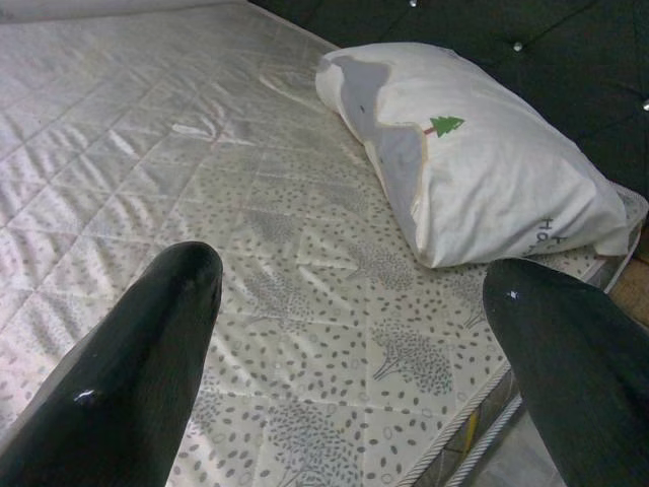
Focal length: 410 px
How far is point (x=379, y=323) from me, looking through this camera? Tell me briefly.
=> Depth: 0.509 m.
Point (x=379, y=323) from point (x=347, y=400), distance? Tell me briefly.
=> Roughly 0.110 m in a straight line.
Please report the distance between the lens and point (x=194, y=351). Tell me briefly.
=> Looks like 0.085 m.
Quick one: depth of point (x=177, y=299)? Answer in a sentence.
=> The depth is 0.076 m.
